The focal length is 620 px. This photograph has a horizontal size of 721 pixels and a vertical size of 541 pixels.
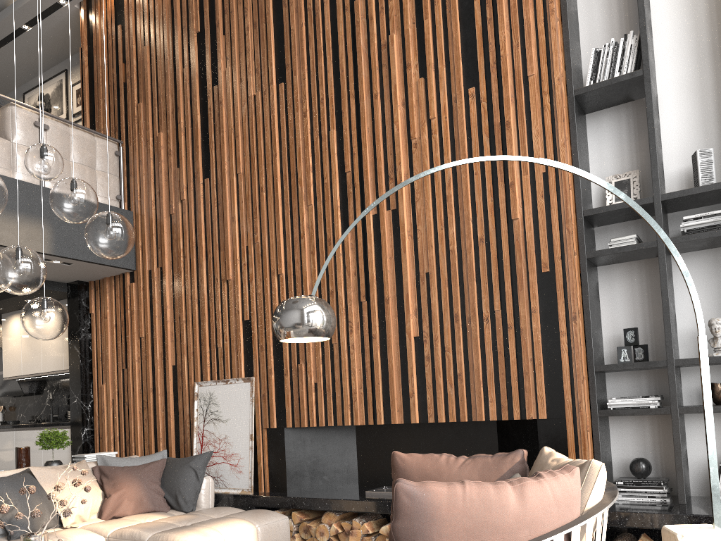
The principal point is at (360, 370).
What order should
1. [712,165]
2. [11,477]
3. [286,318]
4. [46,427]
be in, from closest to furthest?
[286,318], [712,165], [11,477], [46,427]

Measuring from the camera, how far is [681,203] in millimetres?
3888

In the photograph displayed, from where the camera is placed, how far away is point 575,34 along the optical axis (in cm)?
430

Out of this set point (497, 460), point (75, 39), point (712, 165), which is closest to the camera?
point (497, 460)

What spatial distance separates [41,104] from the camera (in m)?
8.08

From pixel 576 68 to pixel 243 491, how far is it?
410cm

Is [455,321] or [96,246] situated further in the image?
[455,321]

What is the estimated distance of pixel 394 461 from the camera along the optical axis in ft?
11.2

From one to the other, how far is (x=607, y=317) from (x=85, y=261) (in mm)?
4619

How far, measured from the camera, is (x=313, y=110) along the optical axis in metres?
5.06

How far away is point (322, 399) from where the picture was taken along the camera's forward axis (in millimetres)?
4959

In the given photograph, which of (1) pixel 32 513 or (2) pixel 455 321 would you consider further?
(2) pixel 455 321

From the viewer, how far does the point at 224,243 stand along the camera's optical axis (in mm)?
5595

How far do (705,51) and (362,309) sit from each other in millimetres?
2835

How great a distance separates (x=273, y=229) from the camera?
5259 mm

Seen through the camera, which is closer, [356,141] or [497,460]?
[497,460]

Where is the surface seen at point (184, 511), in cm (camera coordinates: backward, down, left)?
(-491, 112, 140)

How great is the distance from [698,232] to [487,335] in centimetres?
141

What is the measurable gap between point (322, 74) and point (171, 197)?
1929 mm

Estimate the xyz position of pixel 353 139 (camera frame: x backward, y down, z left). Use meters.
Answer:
(-4.82, -1.81, 0.05)

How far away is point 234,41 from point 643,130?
359 cm

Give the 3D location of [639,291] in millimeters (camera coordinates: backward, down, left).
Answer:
(-4166, -533, -1887)

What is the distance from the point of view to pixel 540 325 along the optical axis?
404 cm
